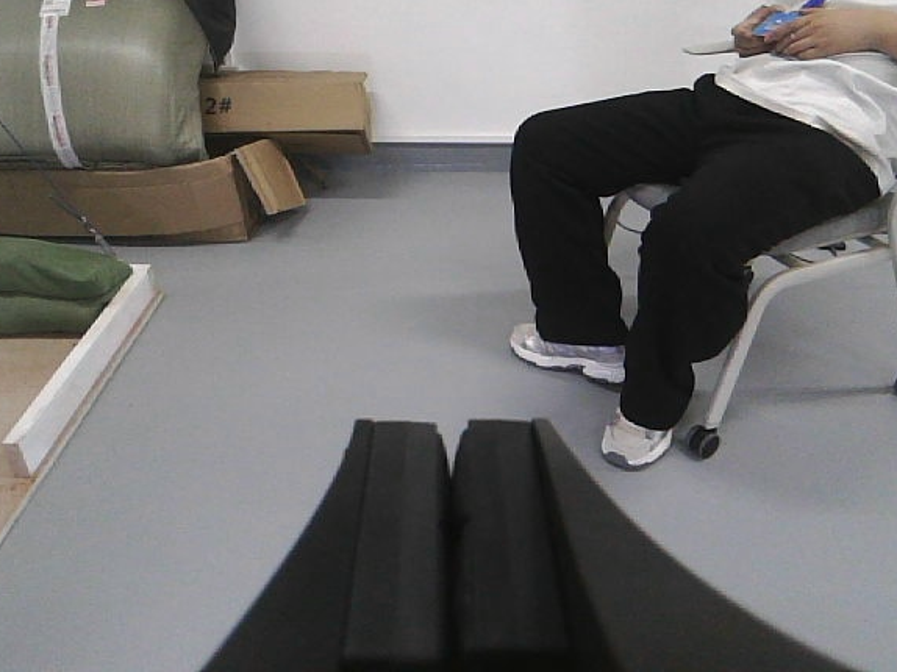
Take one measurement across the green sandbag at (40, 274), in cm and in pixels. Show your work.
Real size ≈ 12.5 cm
Edge pixels: (39, 296), (42, 242)
Apparent size = √((42 − 39)² + (296 − 242)²) = 54 px
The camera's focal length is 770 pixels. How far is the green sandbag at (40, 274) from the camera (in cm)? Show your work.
Distance = focal length × real size ÷ apparent size = 770 × 12.5 ÷ 54 = 178.2 cm
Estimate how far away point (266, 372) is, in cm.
165.7
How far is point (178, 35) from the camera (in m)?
2.12
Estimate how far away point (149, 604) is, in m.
1.15
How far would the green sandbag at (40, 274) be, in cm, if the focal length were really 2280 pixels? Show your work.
Distance = focal length × real size ÷ apparent size = 2280 × 12.5 ÷ 54 = 527.8 cm
